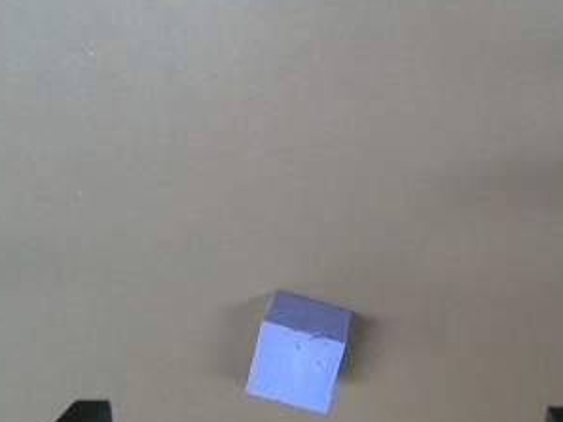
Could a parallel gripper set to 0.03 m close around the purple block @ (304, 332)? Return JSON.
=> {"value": false}
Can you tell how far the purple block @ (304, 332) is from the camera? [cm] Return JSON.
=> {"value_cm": 52.5}
